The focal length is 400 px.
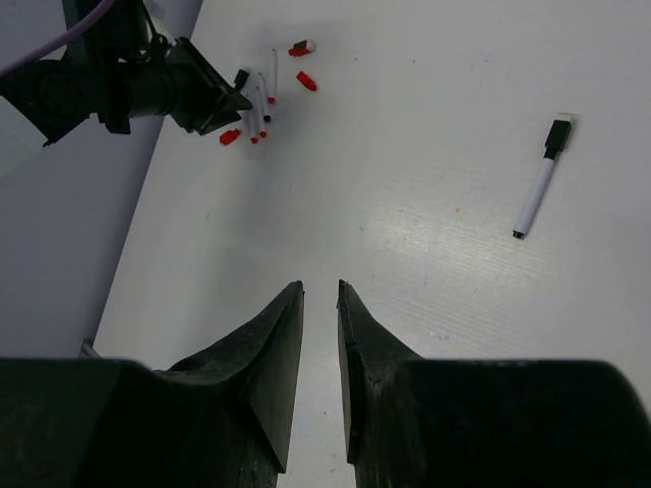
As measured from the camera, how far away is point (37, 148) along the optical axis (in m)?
0.36

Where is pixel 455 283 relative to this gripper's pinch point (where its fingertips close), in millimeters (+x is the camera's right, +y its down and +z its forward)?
(118, 20, 223)

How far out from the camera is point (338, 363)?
1.410 feet

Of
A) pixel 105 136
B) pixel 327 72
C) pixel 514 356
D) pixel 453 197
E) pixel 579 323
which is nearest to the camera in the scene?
pixel 579 323

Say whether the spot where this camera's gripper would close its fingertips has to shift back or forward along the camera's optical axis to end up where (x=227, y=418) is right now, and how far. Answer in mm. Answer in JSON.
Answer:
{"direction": "back", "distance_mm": 95}

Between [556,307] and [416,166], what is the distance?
0.619 feet

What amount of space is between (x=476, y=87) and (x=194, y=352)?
49.3 cm

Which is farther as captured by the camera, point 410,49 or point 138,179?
point 138,179

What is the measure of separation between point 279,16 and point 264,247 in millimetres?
352

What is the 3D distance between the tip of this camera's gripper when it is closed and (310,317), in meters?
0.32

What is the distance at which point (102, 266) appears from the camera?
2.458 feet

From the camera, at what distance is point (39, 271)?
0.67 meters

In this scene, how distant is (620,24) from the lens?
0.33 metres

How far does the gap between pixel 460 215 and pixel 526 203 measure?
0.06 meters

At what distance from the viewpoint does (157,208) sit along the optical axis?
2.281 feet

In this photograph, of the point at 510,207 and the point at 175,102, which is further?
the point at 175,102

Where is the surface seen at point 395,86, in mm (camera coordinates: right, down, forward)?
(70, -175, 451)

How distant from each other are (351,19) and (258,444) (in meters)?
0.54

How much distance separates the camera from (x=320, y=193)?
486 millimetres

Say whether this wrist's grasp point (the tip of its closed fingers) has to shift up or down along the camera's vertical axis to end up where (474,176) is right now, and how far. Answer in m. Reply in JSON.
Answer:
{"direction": "up", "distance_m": 0.081}

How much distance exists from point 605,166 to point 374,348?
12.81 inches

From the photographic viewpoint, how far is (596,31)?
0.34 metres

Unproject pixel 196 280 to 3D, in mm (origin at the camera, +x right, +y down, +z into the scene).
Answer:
(-204, 57, 596)

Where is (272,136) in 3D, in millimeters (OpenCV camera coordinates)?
(-85, -146, 556)

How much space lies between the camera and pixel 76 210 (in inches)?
27.21

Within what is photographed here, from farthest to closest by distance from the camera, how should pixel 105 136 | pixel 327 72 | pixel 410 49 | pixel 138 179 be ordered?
pixel 138 179 → pixel 105 136 → pixel 327 72 → pixel 410 49

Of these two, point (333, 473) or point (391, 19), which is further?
point (391, 19)
